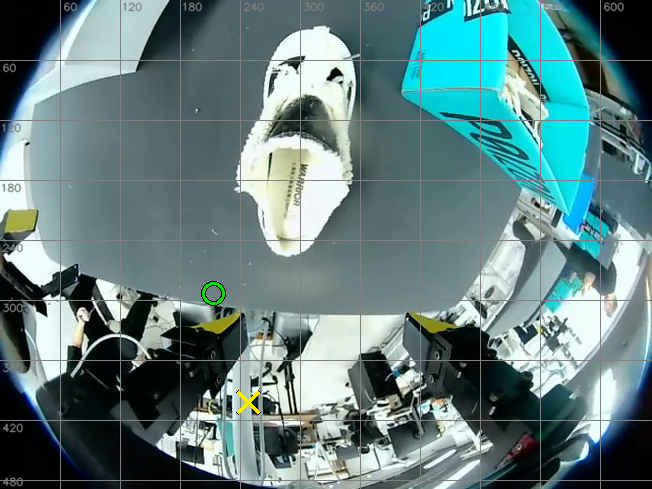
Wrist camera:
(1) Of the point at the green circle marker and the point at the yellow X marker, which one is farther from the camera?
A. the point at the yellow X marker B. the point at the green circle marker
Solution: A
